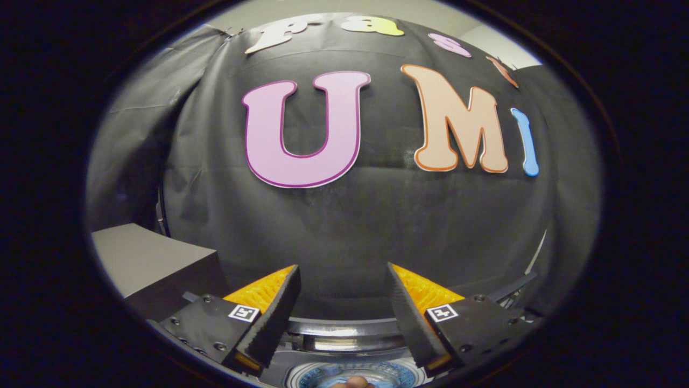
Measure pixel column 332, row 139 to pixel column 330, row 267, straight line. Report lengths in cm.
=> About 32.4 cm
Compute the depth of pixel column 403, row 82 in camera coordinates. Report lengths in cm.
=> About 29.5 cm
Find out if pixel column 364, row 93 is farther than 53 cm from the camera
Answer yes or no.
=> No
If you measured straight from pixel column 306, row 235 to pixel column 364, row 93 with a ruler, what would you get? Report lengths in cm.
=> About 37.6 cm
